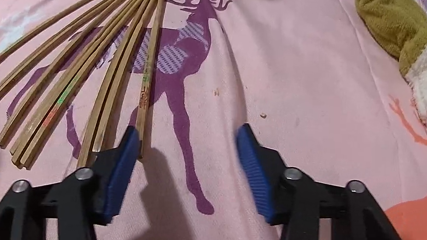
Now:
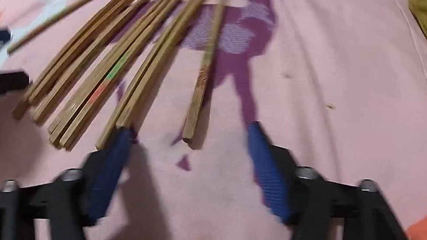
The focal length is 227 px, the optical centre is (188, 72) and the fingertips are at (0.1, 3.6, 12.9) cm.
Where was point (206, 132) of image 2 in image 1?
[149, 146]
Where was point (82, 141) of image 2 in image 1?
[39, 160]
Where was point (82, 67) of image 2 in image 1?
[37, 93]
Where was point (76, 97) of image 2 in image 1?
[32, 121]
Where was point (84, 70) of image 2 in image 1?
[39, 95]
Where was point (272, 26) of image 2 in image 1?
[207, 45]
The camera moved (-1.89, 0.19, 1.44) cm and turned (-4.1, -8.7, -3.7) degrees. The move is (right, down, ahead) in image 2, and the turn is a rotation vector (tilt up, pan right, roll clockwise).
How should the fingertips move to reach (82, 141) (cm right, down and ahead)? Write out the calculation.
In image 1: (39, 160)
Lens distortion: too large to triangulate
Depth ≈ 12.3 cm
Right of the camera ≈ -6.5 cm
Down from the camera ≈ 4.2 cm
From the fingertips = (right, down, depth) − fingertips = (-6.5, 4.2, 12.3) − (0.1, 3.6, 12.9) = (-6.6, 0.6, -0.6) cm
Would the fingertips close on that exact spot? no
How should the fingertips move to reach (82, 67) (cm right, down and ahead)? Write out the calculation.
In image 1: (37, 93)
Lens distortion: too large to triangulate
Depth ≈ 16.1 cm
Right of the camera ≈ -8.2 cm
Down from the camera ≈ -0.4 cm
From the fingertips = (right, down, depth) − fingertips = (-8.2, -0.4, 16.1) − (0.1, 3.6, 12.9) = (-8.3, -4.0, 3.2) cm
Would the fingertips close on that exact spot? no
